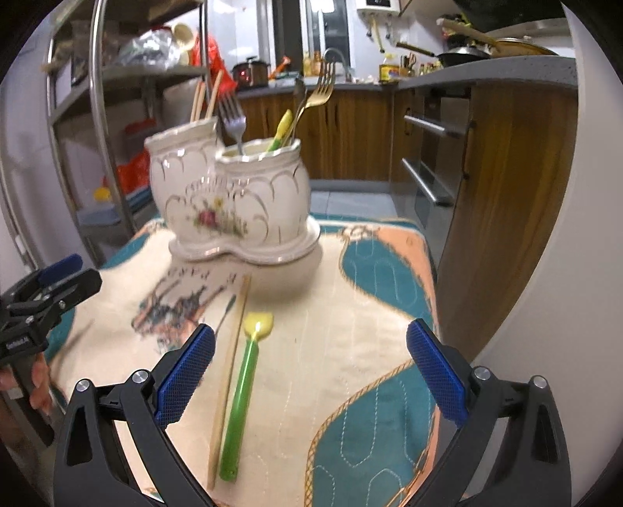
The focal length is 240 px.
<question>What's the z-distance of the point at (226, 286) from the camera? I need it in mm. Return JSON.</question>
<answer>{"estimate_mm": 230}</answer>
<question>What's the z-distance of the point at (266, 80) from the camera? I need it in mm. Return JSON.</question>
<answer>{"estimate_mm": 1403}</answer>
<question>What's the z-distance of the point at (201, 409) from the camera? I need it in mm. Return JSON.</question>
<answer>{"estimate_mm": 128}</answer>
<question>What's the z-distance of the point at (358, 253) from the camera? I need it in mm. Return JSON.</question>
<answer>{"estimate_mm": 260}</answer>
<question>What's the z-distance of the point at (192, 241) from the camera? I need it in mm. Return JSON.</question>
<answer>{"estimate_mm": 238}</answer>
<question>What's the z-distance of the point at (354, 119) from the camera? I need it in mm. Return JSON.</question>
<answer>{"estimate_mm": 1357}</answer>
